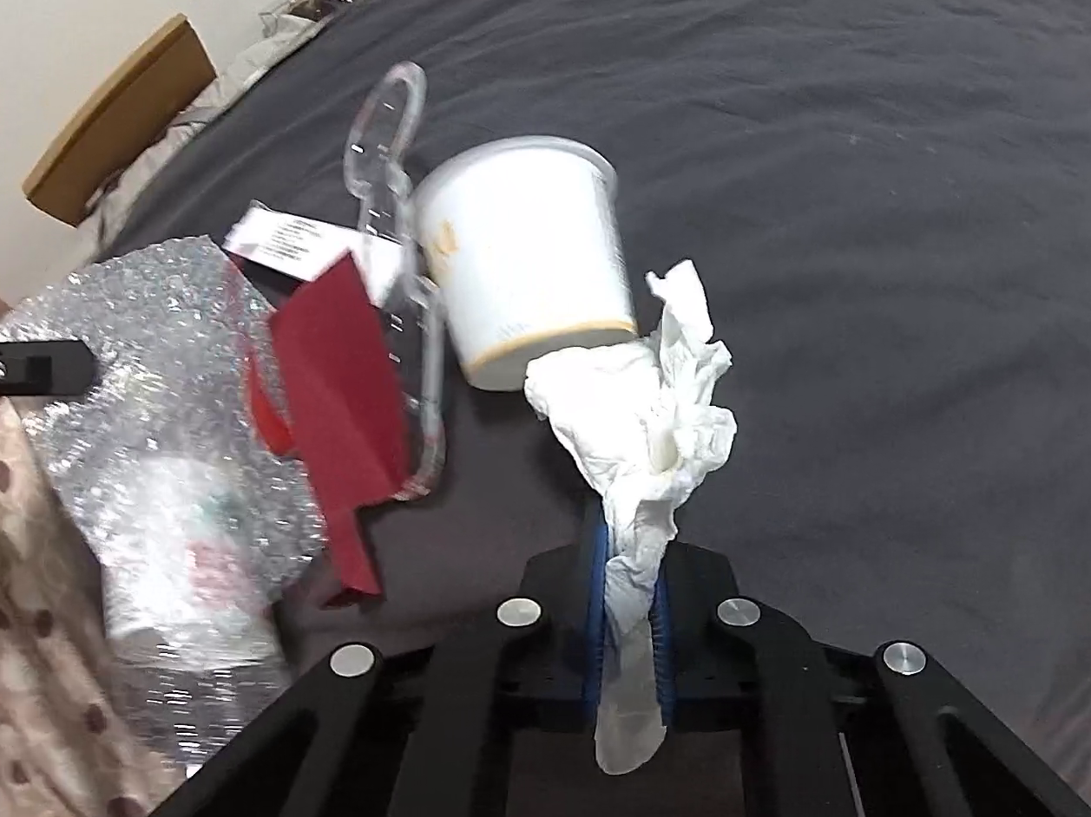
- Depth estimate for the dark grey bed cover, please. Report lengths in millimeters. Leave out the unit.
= 177
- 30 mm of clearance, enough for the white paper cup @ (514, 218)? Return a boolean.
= false
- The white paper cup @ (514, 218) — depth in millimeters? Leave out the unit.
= 137
